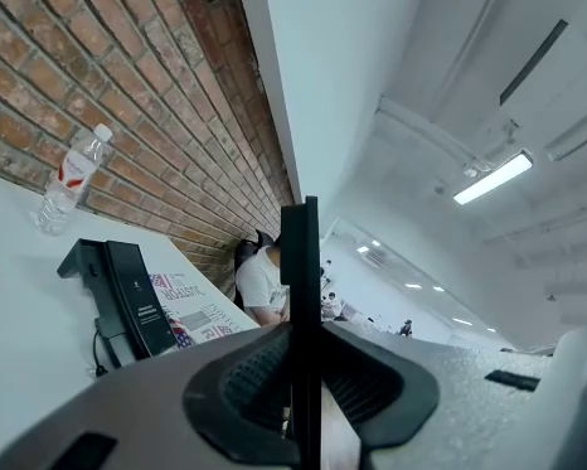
<question>What's the depth of the thin black slab at (302,286) in this frame?
[a] 0.1m
[b] 0.2m</question>
<answer>[a] 0.1m</answer>
<question>Ranking pixel (389,294) and pixel (198,87) by distance from the camera, which comes out farther?
[a] pixel (198,87)
[b] pixel (389,294)</question>
<answer>[b] pixel (389,294)</answer>
<question>What distance is pixel (204,258) from the camera at?
[a] 1.1m
[b] 0.7m
[c] 2.7m
[d] 1.7m</question>
<answer>[a] 1.1m</answer>
<question>Would you say pixel (392,161) is behind pixel (365,114), depth-wise, from the camera's view?
[a] Yes
[b] No</question>
<answer>[a] Yes</answer>
<question>At what distance from the camera does pixel (301,180) appear?
[a] 2.4m
[b] 0.4m
[c] 1.3m
[d] 0.7m</question>
<answer>[c] 1.3m</answer>
<question>At what distance from the camera does pixel (408,222) appear?
[a] 5.5m
[b] 3.0m</question>
<answer>[b] 3.0m</answer>
